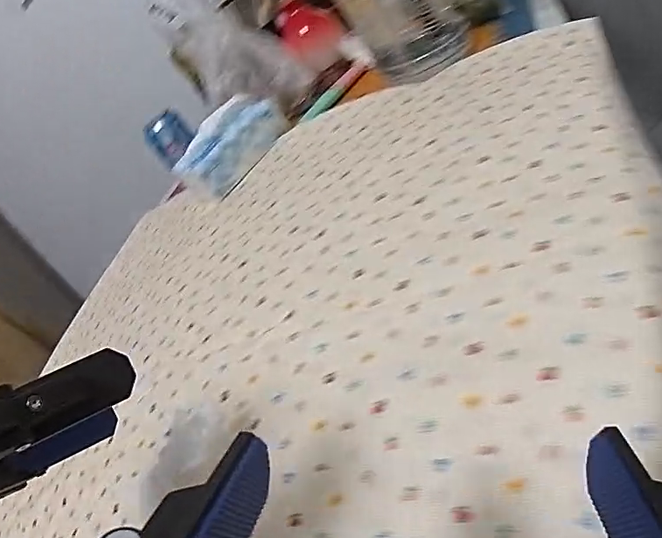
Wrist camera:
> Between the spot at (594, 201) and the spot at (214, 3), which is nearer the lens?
The spot at (594, 201), I think.
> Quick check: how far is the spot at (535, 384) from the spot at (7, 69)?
That's roughly 165.1 cm.
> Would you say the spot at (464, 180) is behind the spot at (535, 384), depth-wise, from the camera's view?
yes
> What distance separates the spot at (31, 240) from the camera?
181.8 cm.
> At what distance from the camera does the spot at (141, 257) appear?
Close to 70.2 cm.
